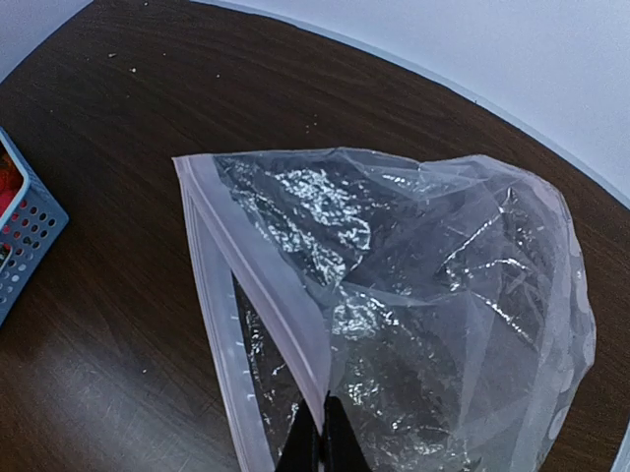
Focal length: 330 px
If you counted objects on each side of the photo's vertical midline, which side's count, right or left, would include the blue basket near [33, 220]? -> left
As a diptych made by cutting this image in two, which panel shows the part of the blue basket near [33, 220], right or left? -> left
